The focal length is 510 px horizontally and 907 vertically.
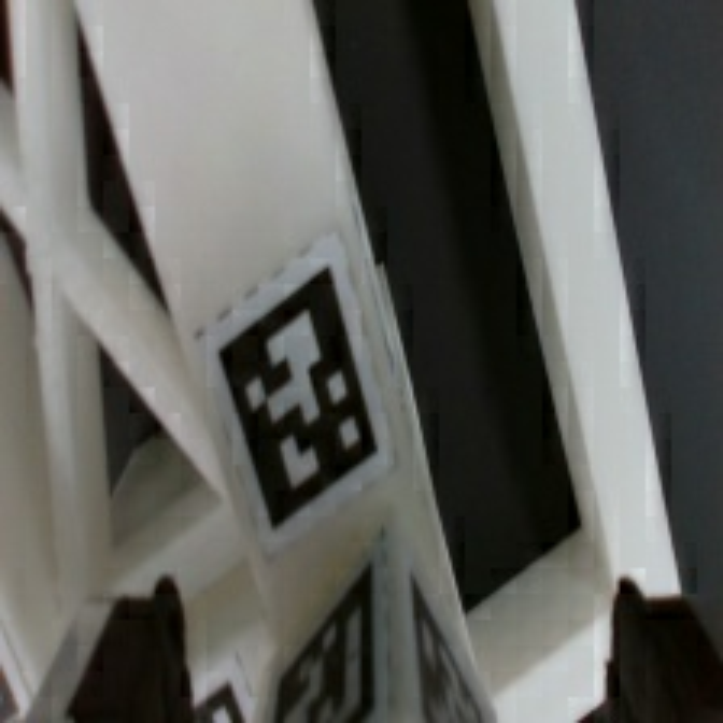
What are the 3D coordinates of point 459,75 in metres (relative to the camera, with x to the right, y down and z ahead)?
(0.031, -0.053, 0.170)

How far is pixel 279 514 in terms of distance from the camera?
0.298 ft

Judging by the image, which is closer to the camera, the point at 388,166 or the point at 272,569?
the point at 272,569

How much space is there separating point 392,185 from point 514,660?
0.105 metres

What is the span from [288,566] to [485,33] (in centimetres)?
11.4

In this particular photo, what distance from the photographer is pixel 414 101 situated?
0.561ft

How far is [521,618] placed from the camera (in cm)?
19.4

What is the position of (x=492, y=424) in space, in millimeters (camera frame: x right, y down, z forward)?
(48, 15, 194)

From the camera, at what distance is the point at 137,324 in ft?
0.303

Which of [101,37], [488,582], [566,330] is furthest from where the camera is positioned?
[488,582]

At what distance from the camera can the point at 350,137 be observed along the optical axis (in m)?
0.172

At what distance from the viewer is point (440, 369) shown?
18.9 cm

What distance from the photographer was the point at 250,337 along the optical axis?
85 mm

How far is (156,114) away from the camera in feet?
0.260

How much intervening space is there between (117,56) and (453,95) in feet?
0.385

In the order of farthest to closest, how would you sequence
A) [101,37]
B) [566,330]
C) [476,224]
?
[476,224] → [566,330] → [101,37]

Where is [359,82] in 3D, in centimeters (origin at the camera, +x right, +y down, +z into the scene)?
(-0.2, -5.1, 16.9)

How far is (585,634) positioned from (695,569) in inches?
2.75

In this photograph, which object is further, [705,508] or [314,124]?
[705,508]

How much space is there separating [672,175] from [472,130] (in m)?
0.074

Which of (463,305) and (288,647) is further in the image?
(463,305)

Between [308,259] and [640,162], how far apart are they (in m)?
0.147

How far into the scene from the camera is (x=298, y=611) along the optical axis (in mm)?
94
